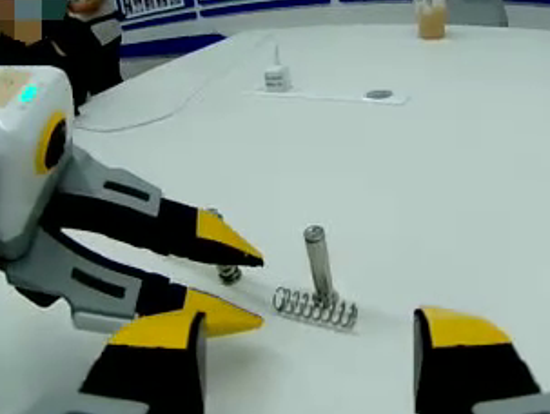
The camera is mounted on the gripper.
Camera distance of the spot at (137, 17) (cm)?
Roughly 325.1 cm.

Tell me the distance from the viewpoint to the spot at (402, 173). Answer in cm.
Close to 34.4 cm.

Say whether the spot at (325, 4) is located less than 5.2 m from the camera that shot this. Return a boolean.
true

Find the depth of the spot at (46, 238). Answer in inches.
The depth is 6.1 in.

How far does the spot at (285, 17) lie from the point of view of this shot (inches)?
It's 95.1 in away.

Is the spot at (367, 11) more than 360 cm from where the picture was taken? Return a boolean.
false

